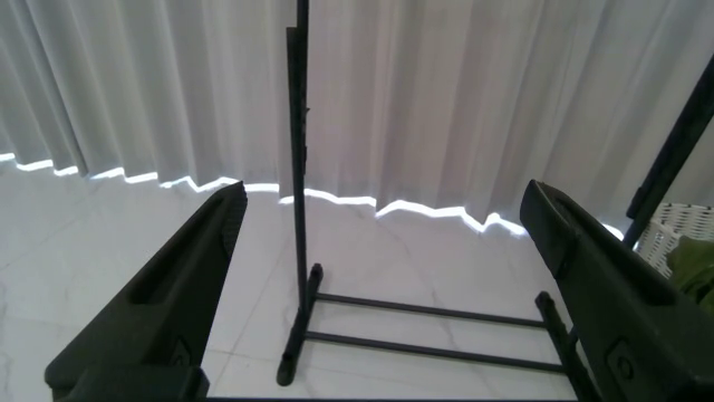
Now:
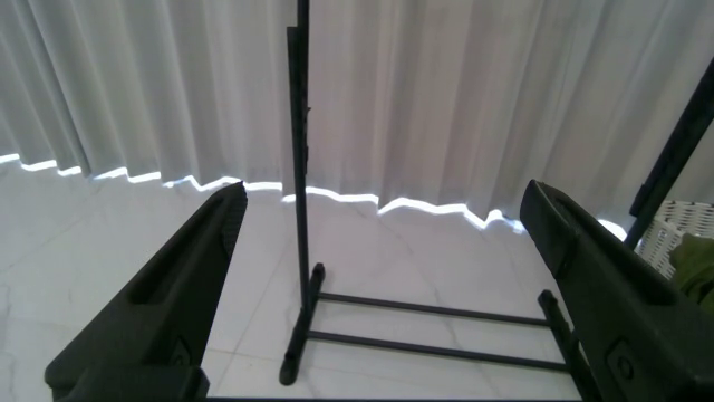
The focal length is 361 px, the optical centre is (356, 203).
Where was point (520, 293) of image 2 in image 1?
[518, 294]
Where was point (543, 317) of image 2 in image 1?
[541, 319]
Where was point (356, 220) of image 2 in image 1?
[354, 221]
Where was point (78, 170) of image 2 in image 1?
[75, 170]
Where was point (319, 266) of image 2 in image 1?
[317, 266]
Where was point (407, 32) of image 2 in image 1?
[406, 34]
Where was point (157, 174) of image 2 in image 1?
[154, 175]
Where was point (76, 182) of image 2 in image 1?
[73, 182]
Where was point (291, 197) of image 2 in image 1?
[289, 198]
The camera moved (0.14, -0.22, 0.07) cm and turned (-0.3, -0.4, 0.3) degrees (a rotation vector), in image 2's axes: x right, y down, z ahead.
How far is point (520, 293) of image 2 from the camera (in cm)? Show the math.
In image 1: (518, 294)
Lens distortion: small
Corrected for the turn = (518, 294) rotated by (0.3, 0.4, -0.3) degrees = (521, 291)
Parallax in y = 291 − 293 = -2 px, too small to triangulate
Estimated depth ≈ 114.1 cm
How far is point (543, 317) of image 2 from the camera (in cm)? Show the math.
In image 1: (541, 319)
Lens distortion: small
Corrected for the turn = (541, 319) rotated by (0.3, 0.4, -0.3) degrees = (544, 316)
Parallax in x = 544 − 543 = 1 px, too small to triangulate
Estimated depth ≈ 105.8 cm
